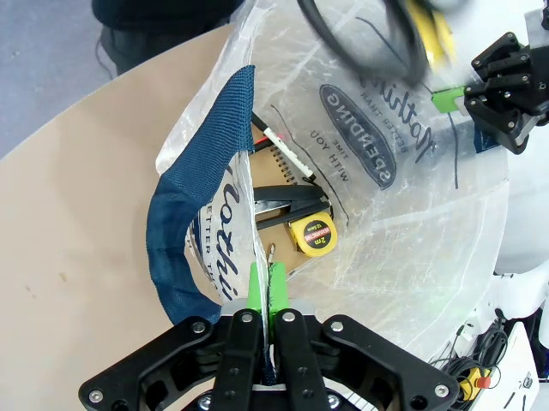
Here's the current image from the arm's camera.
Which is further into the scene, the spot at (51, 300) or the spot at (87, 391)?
spot at (51, 300)
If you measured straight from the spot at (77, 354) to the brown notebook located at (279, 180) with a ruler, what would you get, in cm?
32.4
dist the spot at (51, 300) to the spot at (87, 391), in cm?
29.5
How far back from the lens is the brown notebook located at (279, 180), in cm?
38.7
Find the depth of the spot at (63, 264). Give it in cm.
29.9
